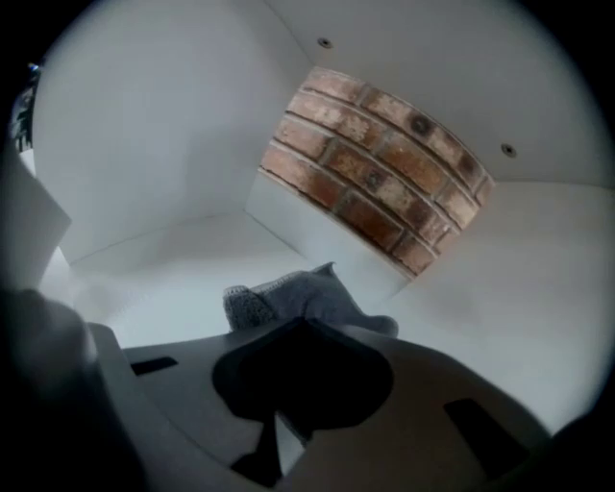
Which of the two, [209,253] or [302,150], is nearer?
[209,253]

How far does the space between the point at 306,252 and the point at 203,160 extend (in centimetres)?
16.6

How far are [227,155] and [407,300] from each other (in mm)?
262

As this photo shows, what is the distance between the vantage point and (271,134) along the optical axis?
15.9cm

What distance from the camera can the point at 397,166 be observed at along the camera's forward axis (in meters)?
0.191

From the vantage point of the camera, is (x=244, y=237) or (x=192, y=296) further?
(x=244, y=237)

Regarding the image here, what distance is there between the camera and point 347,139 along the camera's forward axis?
0.204m

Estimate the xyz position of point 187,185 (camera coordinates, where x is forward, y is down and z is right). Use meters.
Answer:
(0.115, -0.060, -0.122)

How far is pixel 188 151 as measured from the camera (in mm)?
94

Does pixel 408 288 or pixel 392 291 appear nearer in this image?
pixel 408 288

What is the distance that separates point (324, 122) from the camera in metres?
0.205

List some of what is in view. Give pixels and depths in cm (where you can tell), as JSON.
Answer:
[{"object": "brick wall", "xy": [384, 183], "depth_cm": 20.8}, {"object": "grey cloth", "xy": [293, 293]}]

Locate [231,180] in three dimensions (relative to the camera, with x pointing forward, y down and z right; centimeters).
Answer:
(16.1, -8.3, -9.8)

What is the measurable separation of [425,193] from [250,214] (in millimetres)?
283

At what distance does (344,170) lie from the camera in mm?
225

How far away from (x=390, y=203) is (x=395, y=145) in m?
0.094

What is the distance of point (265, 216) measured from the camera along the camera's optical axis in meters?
0.210

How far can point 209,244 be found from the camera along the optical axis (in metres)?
0.136
